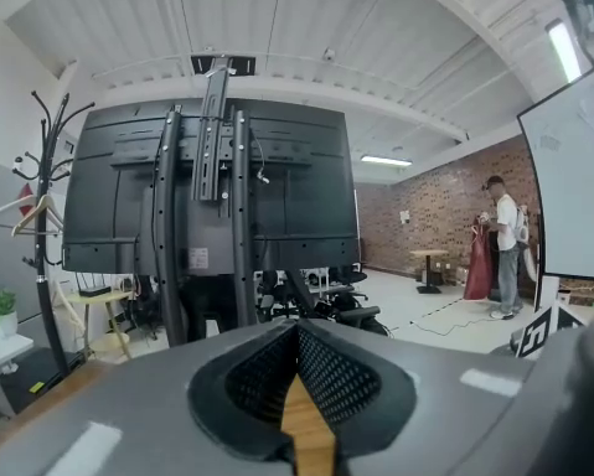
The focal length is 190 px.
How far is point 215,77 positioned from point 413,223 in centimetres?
468.3

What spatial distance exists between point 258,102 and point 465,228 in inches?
161.09

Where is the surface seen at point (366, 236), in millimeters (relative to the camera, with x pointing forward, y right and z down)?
(5260, 2027, -48)

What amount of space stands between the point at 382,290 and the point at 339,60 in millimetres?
3747

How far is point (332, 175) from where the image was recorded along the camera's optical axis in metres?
0.696

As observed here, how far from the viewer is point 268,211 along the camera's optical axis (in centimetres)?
61.9

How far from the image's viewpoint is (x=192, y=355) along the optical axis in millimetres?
68

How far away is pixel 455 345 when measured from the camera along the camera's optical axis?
1381mm

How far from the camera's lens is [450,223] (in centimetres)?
316.5

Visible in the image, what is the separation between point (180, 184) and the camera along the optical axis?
0.524 meters

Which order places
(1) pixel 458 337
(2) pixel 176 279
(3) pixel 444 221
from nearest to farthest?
1. (2) pixel 176 279
2. (1) pixel 458 337
3. (3) pixel 444 221

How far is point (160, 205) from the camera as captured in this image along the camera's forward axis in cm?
42.3

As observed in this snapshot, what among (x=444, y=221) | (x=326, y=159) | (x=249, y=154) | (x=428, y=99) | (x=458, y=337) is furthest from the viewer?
(x=444, y=221)

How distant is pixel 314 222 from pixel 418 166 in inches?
174.31

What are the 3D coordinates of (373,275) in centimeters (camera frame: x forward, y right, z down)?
(475.8, 205.7, 102.7)

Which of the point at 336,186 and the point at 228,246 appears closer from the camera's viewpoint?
the point at 228,246

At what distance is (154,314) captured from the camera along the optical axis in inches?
79.60

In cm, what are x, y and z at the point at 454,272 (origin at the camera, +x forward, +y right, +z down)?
(308.4, 317.0, 71.5)

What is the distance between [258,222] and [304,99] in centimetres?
228.1

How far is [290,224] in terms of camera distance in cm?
63.5

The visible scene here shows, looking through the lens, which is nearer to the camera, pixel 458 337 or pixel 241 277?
pixel 241 277

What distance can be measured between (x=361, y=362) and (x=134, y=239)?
2.289 feet

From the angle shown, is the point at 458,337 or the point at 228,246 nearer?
the point at 228,246
